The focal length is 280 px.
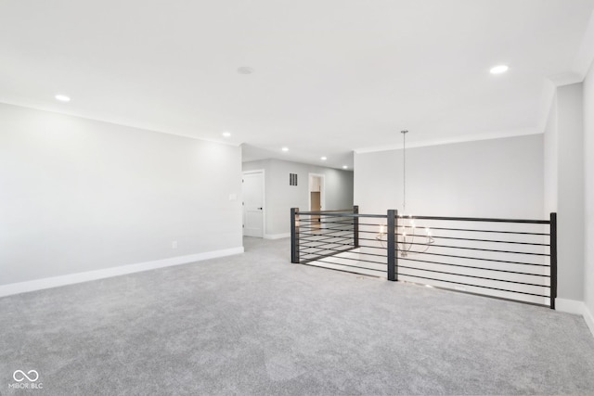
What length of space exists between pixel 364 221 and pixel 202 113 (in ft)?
15.0

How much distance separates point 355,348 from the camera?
83.8 inches

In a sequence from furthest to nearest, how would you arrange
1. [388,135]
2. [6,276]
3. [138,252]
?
[388,135] > [138,252] > [6,276]

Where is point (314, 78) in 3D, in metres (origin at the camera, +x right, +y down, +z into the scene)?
(0.17, -1.22, 2.84)

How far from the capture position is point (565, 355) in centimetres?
200

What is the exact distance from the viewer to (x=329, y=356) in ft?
6.63

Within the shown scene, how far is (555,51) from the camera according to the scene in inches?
92.4

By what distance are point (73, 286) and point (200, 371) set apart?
300 centimetres

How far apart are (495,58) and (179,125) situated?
13.9 feet

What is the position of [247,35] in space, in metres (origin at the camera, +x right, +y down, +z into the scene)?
(-0.37, -1.23, 2.11)

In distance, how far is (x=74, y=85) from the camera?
299 centimetres

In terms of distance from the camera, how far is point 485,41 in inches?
86.0

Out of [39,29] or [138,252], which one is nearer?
[39,29]

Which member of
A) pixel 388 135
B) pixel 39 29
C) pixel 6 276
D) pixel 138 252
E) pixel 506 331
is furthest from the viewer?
pixel 388 135

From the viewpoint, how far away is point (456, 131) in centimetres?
498

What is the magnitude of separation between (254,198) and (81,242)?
4.80 metres

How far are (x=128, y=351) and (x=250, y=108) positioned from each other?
2.93 m

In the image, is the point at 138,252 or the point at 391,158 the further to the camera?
the point at 391,158

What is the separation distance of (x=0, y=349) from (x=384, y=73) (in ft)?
13.1

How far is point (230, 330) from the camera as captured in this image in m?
2.44

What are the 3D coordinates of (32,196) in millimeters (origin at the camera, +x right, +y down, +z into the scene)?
(-3355, -24, 3533)

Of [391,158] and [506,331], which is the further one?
[391,158]

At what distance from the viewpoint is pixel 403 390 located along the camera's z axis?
1.66 metres
